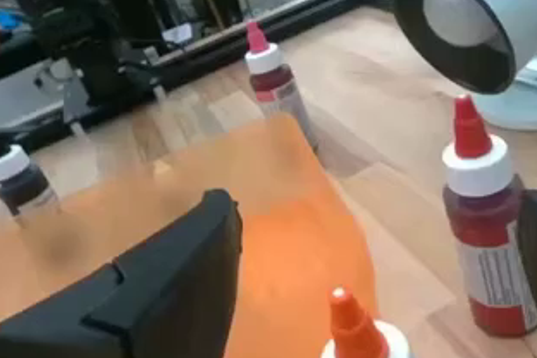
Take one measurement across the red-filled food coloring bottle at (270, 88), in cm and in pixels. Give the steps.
Physical size ≈ 3.3 cm
Edges: (254, 94), (293, 80)
Apparent size = √((293 − 254)² + (94 − 80)²) = 41 px
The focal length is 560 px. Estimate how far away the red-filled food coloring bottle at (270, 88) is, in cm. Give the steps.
Distance = focal length × physical size ÷ apparent size = 560 × 3.3 ÷ 41 = 45.1 cm
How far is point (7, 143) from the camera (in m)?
0.677
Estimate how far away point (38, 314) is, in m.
0.062
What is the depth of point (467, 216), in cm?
23.5
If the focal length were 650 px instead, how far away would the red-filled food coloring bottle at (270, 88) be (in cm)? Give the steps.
Distance = focal length × physical size ÷ apparent size = 650 × 3.3 ÷ 41 = 52.3 cm
